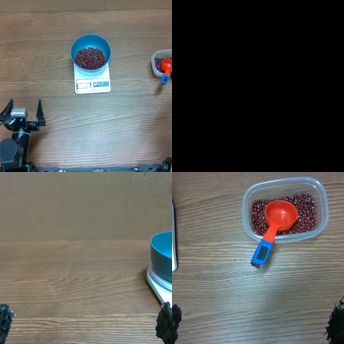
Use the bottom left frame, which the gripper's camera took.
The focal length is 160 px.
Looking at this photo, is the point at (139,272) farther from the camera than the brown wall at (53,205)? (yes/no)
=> no
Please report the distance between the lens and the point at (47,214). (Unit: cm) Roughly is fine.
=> Depth: 57 centimetres.
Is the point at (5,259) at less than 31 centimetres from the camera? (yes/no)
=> no
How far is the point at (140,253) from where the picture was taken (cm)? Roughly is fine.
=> About 52 centimetres from the camera.
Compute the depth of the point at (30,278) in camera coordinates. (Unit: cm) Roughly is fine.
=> I'd say 40 centimetres.
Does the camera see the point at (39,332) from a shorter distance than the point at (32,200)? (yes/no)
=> yes
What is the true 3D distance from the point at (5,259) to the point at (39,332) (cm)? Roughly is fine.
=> That's roughly 30 centimetres.
